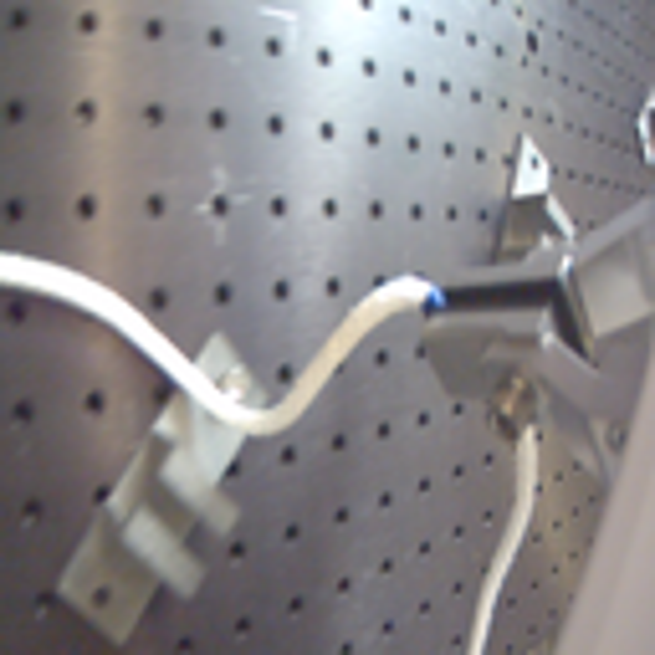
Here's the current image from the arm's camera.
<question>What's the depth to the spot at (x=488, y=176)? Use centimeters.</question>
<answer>28.3 centimeters.</answer>
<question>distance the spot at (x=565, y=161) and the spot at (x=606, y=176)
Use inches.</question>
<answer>2.5 inches.</answer>
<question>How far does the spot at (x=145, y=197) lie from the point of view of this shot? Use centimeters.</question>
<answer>17.8 centimeters.</answer>
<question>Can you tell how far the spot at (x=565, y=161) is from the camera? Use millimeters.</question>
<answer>331 millimeters.</answer>
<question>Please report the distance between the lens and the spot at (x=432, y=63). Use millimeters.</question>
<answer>256 millimeters.</answer>
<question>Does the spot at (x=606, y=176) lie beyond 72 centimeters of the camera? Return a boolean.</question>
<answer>False</answer>
